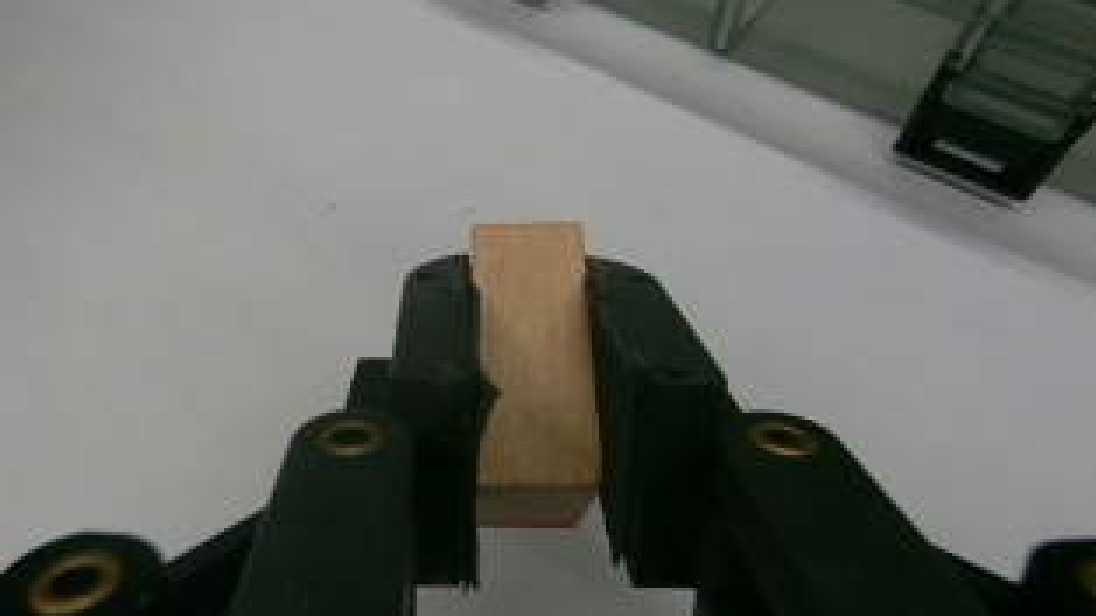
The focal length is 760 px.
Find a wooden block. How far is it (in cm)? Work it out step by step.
Location: (540, 439)
Edge pixels: (535, 224), (539, 522)
Size in the image = √((539 - 535)² + (522 - 224)²) = 298 px
Real size ≈ 3.5 cm
Distance from the camera = focal length × real size / size in the image = 760 × 3.5 / 298 = 8.9 cm
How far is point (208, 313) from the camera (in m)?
0.155
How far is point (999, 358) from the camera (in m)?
0.138
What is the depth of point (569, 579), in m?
0.122
